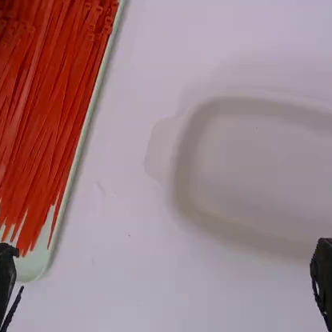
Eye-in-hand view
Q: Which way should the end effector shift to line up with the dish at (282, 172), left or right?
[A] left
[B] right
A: B
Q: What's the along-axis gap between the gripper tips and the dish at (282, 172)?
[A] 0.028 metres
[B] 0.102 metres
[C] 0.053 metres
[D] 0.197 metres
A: D
